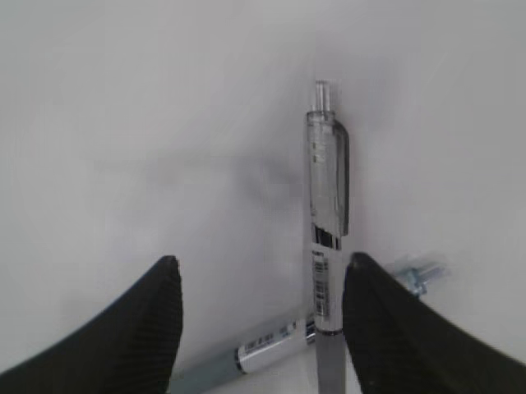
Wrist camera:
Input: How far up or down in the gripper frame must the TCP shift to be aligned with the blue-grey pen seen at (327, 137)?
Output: up: 2.6 cm
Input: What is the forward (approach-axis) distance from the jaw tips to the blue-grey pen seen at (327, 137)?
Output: 4.3 cm
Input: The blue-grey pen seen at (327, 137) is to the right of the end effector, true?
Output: yes
